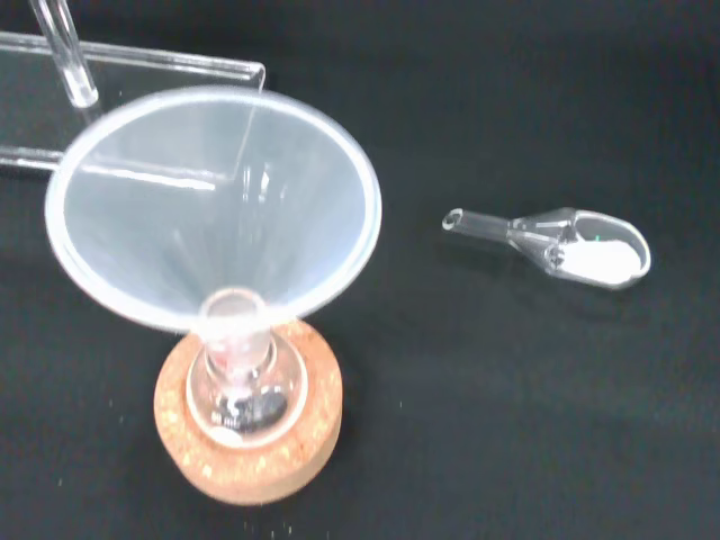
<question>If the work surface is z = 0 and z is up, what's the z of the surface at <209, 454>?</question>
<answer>3.0 cm.</answer>
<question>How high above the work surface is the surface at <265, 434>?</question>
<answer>3.4 cm.</answer>
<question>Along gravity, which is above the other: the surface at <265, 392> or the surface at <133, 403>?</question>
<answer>The surface at <265, 392>.</answer>
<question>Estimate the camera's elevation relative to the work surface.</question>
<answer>30.4 cm.</answer>
